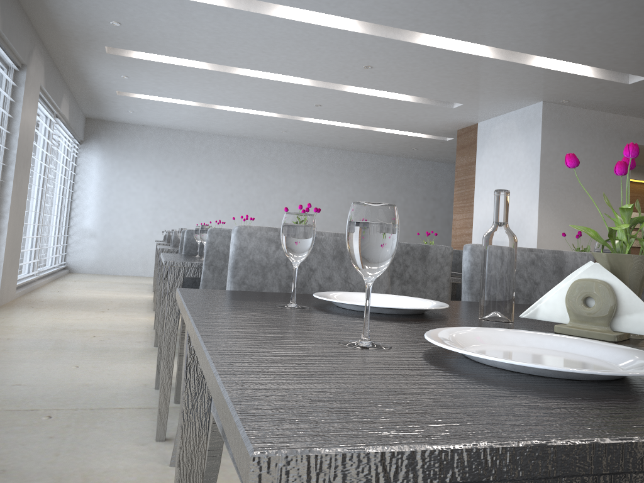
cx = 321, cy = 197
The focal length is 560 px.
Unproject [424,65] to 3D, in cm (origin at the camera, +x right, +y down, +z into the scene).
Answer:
(98, -126, 530)

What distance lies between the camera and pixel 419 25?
14.3ft

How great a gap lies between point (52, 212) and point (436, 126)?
18.1 feet

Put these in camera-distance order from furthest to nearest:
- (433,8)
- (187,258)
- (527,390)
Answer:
(433,8), (187,258), (527,390)

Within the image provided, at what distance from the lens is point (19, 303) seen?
5.06 metres

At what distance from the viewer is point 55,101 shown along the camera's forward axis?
20.8ft

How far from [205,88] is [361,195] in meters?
4.42

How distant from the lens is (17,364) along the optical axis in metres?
2.88

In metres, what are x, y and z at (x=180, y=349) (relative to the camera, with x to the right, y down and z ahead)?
(-0.62, 0.66, 2.43)

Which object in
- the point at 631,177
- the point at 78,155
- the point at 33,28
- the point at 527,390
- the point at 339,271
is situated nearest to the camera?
the point at 527,390

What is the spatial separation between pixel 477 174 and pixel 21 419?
20.5 ft

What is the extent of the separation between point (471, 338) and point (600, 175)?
654cm

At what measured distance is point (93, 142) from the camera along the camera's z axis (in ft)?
29.7

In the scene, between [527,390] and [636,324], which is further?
[636,324]

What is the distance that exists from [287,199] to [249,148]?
1.13 metres

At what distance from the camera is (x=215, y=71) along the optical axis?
598 centimetres

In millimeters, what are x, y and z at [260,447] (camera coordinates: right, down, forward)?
(-28, 115, 255)

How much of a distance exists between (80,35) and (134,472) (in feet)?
14.8

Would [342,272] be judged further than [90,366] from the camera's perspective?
No

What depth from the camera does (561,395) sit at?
15.6 inches

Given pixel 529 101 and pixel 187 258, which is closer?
pixel 187 258

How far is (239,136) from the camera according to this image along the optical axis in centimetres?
970

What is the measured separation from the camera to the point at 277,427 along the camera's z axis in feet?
0.93
